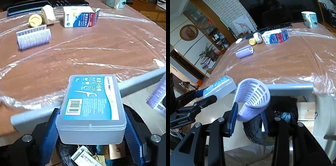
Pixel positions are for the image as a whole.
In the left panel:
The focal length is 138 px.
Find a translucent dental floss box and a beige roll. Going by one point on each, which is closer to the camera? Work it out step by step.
Translucent dental floss box: pixel (92, 105), depth ≈ 11.1 cm
Beige roll: pixel (48, 14), depth ≈ 31.2 cm
Compare the depths: 11.1 < 31.2
Closer: translucent dental floss box
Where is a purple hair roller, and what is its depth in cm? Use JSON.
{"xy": [33, 38], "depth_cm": 25.8}
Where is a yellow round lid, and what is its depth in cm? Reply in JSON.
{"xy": [35, 20], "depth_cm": 31.9}
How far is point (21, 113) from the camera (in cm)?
15.9
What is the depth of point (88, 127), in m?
0.094
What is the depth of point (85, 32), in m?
0.340
